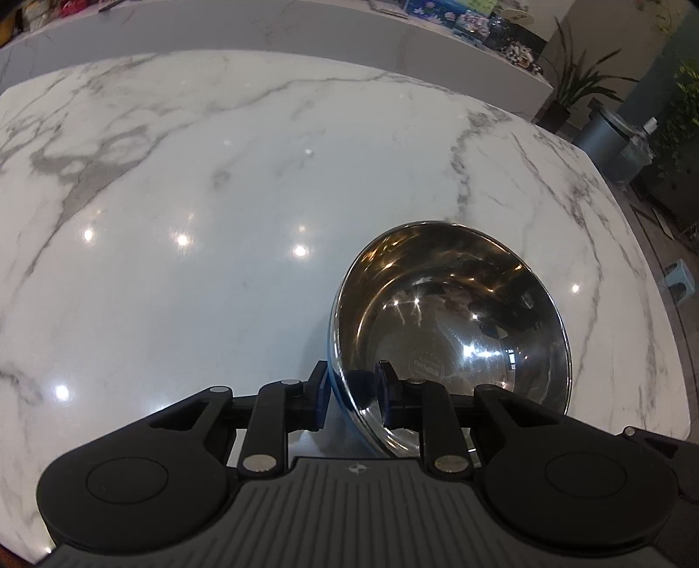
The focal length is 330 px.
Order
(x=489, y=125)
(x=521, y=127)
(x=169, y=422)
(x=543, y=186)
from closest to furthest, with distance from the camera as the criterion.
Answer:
1. (x=169, y=422)
2. (x=543, y=186)
3. (x=489, y=125)
4. (x=521, y=127)

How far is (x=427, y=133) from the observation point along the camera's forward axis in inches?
12.88

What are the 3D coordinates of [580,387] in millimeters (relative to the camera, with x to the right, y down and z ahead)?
(195, 84, 226)

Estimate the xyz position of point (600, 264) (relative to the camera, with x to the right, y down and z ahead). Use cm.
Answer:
(30.3, -3.2, 31.9)

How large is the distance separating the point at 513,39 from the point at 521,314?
162.2 cm

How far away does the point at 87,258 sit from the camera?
0.546 feet

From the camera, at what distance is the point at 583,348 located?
0.810ft

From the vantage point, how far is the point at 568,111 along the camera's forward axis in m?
1.238

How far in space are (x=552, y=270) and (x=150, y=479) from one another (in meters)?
0.336

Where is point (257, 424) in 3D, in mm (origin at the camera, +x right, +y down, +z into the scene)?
(-24, 33, 73)

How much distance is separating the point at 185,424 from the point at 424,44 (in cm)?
143.5

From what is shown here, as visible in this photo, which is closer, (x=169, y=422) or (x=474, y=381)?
(x=169, y=422)

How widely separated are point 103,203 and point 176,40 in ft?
4.182

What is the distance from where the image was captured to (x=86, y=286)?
0.521 ft

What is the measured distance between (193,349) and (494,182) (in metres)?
0.323

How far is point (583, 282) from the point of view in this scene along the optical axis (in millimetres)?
290

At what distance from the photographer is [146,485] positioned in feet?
0.151

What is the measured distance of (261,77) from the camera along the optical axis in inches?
12.13

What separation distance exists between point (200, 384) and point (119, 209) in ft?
0.479

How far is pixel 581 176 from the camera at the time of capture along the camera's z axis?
42.7 centimetres

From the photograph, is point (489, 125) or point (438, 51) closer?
point (489, 125)

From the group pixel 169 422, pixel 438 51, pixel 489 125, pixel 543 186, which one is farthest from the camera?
pixel 438 51
